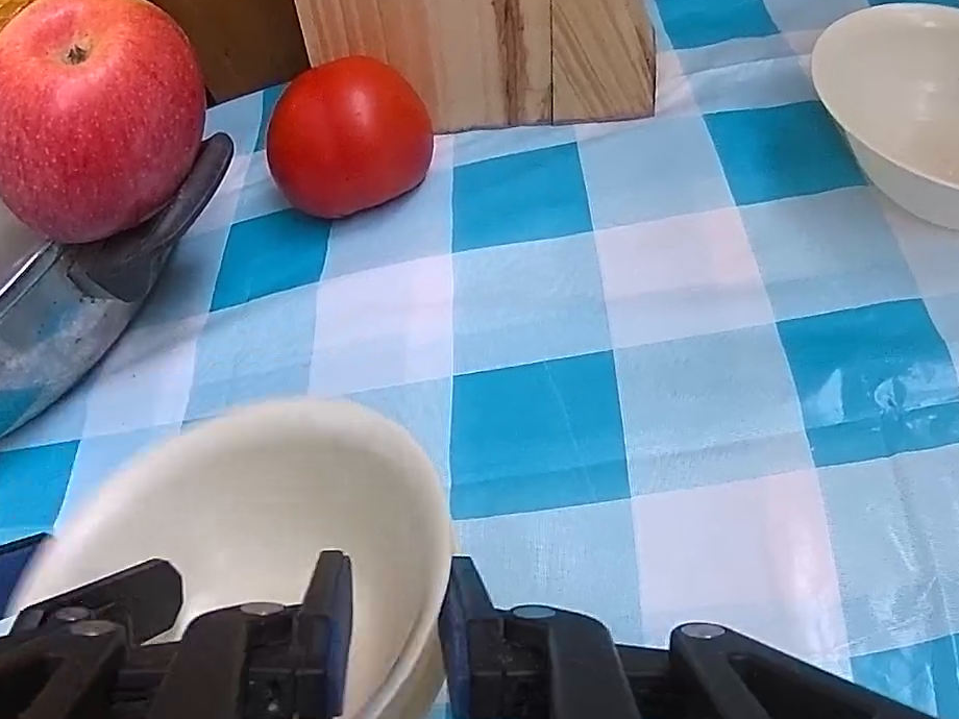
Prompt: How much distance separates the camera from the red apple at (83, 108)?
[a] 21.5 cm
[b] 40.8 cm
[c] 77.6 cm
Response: [a]

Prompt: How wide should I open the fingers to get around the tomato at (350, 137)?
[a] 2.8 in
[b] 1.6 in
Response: [a]

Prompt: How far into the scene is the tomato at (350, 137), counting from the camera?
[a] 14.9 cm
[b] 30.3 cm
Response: [b]

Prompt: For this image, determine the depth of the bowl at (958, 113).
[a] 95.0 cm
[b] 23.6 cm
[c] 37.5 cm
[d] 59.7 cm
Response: [b]

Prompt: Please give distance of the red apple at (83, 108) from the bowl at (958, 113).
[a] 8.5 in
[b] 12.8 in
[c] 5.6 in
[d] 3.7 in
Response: [b]

